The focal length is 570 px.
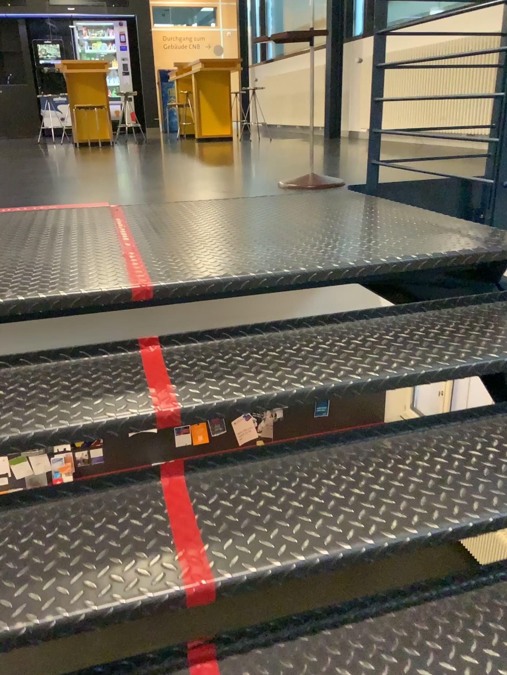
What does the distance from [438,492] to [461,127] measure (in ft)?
5.64

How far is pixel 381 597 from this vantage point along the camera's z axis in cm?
109

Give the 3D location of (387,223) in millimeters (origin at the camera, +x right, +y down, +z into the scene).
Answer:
(449, -385, 1909)

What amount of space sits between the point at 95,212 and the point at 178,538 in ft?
4.95

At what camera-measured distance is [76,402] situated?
3.84 ft

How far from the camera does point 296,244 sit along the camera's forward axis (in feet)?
5.52

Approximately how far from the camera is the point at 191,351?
138cm

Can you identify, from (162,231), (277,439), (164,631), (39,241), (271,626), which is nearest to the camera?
(164,631)

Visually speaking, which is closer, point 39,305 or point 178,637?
point 178,637

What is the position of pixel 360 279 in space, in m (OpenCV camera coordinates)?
(0.29, -0.16, 1.57)

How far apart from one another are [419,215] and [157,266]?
1.00 m

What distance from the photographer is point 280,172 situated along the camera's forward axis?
3.14 meters

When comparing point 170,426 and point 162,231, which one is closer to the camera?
point 170,426

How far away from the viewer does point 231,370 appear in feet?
4.23

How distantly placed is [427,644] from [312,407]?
487 mm

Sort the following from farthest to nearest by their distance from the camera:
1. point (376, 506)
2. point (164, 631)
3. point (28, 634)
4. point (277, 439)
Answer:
1. point (277, 439)
2. point (376, 506)
3. point (164, 631)
4. point (28, 634)

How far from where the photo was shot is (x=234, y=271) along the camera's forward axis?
1441 millimetres

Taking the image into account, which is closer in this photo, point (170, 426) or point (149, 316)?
point (170, 426)

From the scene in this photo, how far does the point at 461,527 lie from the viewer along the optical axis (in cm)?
107

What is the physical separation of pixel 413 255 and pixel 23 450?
108 centimetres

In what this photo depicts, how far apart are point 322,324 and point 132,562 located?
81 cm

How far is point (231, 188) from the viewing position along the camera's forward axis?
276cm

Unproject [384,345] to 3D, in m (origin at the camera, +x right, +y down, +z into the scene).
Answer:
(0.32, 0.02, 1.39)
